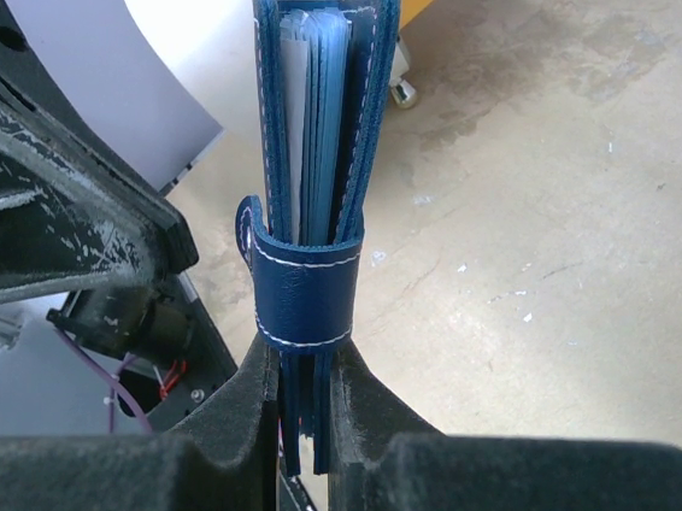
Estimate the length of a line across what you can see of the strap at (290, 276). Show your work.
Real span ≈ 2.2 cm
Edges: (251, 272), (355, 284)
Span in the image = √((355 − 251)² + (284 − 272)²) = 105 px
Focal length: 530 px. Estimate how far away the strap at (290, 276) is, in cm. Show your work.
Depth = focal length × real span / span in the image = 530 × 2.2 / 105 = 11.1 cm
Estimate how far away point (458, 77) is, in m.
0.535
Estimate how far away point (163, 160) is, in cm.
77.6
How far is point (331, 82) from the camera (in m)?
0.086
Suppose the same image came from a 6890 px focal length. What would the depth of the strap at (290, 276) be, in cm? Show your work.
Depth = focal length × real span / span in the image = 6890 × 2.2 / 105 = 144.4 cm
